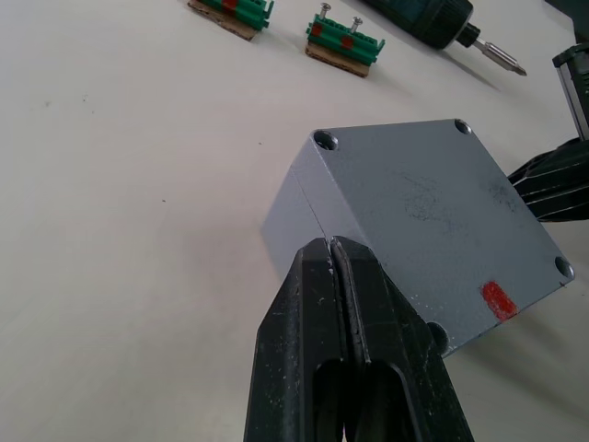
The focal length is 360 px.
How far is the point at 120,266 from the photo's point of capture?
0.125 metres

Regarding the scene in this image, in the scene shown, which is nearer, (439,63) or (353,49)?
(353,49)

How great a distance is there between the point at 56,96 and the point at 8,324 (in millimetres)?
94

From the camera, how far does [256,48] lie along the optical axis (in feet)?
0.698

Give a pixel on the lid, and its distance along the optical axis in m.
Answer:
(433, 216), 0.110 m

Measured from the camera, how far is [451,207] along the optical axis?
0.115m

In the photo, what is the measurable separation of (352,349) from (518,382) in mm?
140

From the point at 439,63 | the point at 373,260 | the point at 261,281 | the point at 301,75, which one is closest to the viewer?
the point at 373,260

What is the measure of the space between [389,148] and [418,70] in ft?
0.602

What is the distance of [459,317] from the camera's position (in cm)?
9.7

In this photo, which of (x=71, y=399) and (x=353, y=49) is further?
(x=353, y=49)

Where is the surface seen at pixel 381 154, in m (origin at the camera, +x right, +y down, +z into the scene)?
(0.028, -0.021, 0.116)

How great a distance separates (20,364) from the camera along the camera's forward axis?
0.102 meters

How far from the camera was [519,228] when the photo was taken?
0.122 meters

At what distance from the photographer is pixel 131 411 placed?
4.16 inches

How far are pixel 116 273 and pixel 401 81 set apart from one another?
21.9 cm

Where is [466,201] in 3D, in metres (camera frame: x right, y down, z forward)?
(0.056, -0.006, 0.119)

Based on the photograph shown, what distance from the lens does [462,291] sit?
3.98 inches
